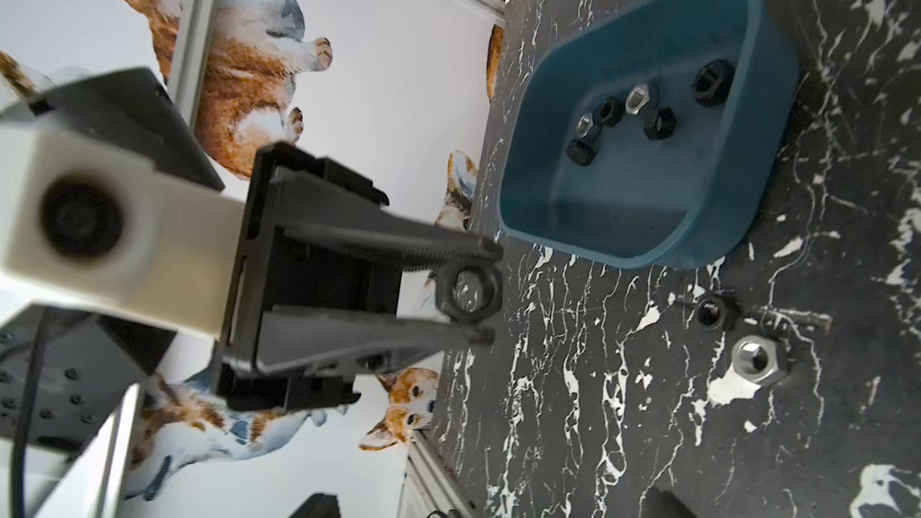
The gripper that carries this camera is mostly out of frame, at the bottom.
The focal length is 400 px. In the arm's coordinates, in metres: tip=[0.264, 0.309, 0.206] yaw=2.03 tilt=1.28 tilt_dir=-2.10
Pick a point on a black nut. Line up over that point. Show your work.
Black nut: pixel (469, 293)
Spot straight below the gripper: (875, 509)
Error right in the picture ~ -0.026 m
Error up in the picture ~ 0.065 m
Picture right, in the arm's axes = (cos(yaw), sin(yaw)) = (cos(2.03), sin(2.03)) = (-0.443, 0.896)
Picture up, in the arm's axes = (-sin(yaw), cos(yaw)) = (-0.896, -0.443)
Move = error right * picture right + error up * picture up = -0.026 * (-0.443, 0.896) + 0.065 * (-0.896, -0.443) = (-0.047, -0.052) m
Target = tip + move = (0.264, 0.309) + (-0.047, -0.052) = (0.217, 0.257) m
Length of the move = sqrt((-0.047)**2 + (-0.052)**2) = 0.070 m
Lined up before moving (within 0.02 m)? 0.070 >= 0.02, so no
